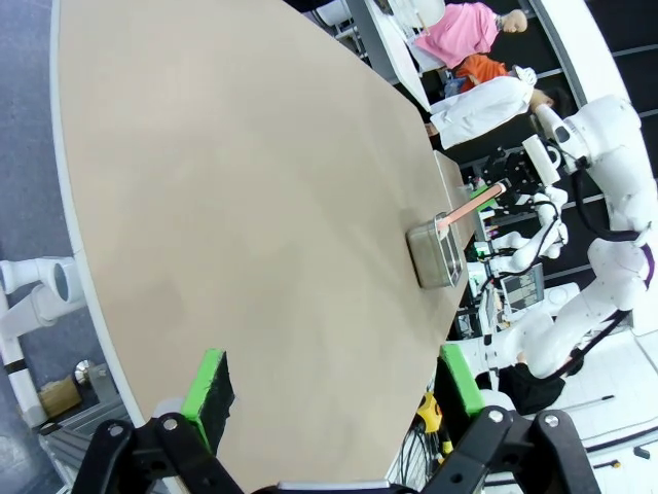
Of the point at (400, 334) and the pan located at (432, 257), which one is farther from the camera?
pan located at (432, 257)
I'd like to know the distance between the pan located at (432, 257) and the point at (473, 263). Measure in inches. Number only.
67.4
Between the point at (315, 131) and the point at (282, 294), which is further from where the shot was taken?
point at (315, 131)
